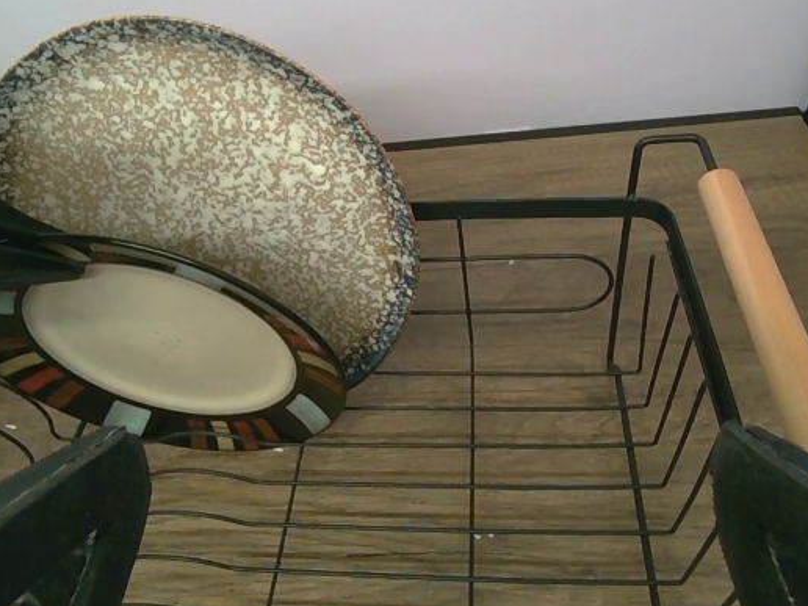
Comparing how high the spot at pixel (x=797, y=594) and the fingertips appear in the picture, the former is lower.
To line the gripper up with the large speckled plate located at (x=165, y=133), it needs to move 14.9 cm to the left.
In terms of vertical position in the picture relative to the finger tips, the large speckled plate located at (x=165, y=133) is further up.
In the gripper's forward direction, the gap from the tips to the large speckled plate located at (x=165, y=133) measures 26.5 cm.
